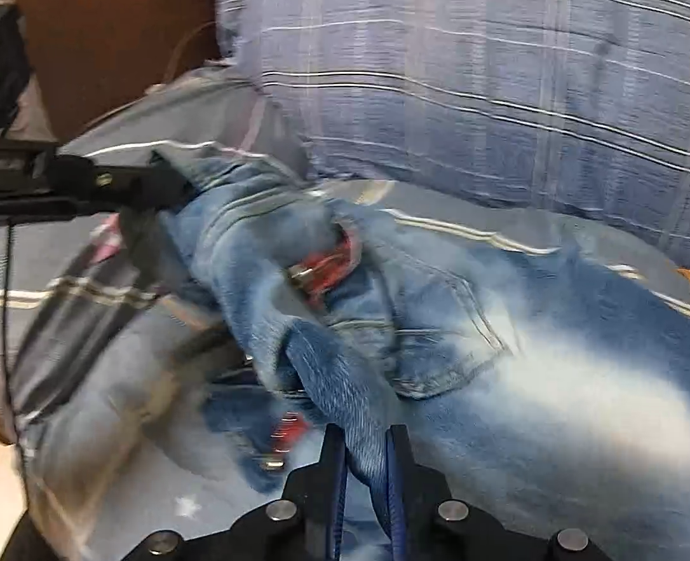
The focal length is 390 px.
How far away from the viewer does the spot at x=512, y=222 sit?
=> 30.8 centimeters
Depth-wise, the spot at x=455, y=10 or the back pocket near x=450, y=341: which comes first?
=> the back pocket near x=450, y=341
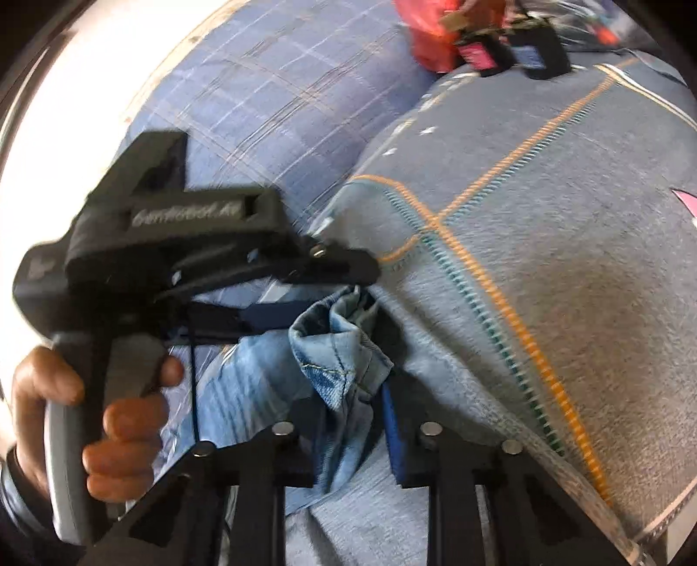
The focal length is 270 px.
How far away from the viewer does the spot at x=314, y=195 sit?
=> 35.4 centimeters
Depth-wise, the spot at x=467, y=173 or the spot at x=301, y=406: which comes first?
=> the spot at x=301, y=406
